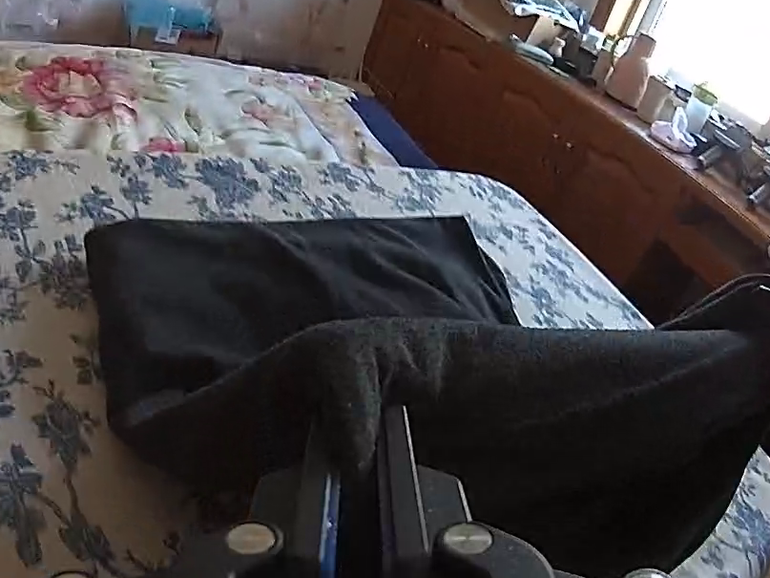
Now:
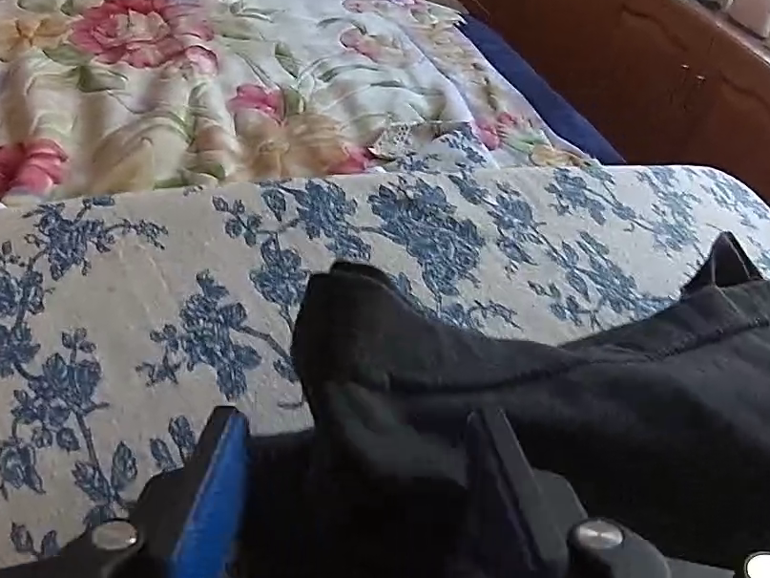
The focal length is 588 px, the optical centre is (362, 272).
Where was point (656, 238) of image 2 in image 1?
[397, 204]
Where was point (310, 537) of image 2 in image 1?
[115, 262]
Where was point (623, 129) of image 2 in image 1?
hidden
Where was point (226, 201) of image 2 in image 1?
[112, 158]
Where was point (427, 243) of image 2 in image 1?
[222, 186]
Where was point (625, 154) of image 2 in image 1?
hidden
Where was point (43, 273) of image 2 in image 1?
[10, 178]
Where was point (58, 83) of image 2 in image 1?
[9, 122]
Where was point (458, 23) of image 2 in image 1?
[349, 99]
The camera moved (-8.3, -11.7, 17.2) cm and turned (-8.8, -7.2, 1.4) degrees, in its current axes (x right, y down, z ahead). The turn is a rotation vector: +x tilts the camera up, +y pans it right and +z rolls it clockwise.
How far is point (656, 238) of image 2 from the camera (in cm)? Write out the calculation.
Same point in image 1: (397, 204)
Lens distortion: too large to triangulate
Depth ~ 31.7 cm
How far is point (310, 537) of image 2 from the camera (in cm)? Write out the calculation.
Same point in image 1: (115, 262)
Lens distortion: too large to triangulate
Depth ~ 13.9 cm
